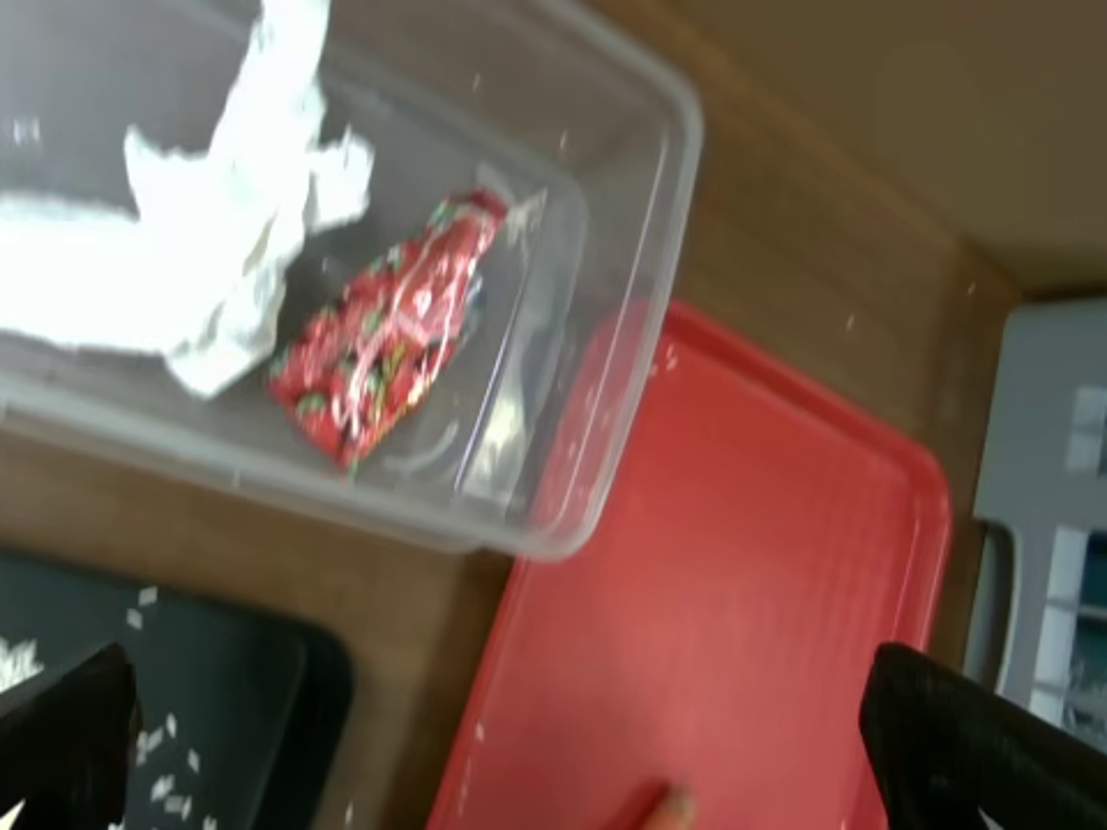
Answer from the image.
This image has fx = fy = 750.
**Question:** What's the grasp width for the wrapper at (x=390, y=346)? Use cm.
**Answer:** 5.1 cm

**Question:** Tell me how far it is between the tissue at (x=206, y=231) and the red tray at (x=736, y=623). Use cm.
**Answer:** 33.3 cm

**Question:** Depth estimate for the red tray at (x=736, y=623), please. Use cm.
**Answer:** 41.5 cm

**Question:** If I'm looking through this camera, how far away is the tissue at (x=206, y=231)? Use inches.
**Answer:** 9.8 in

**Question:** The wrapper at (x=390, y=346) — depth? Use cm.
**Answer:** 31.5 cm

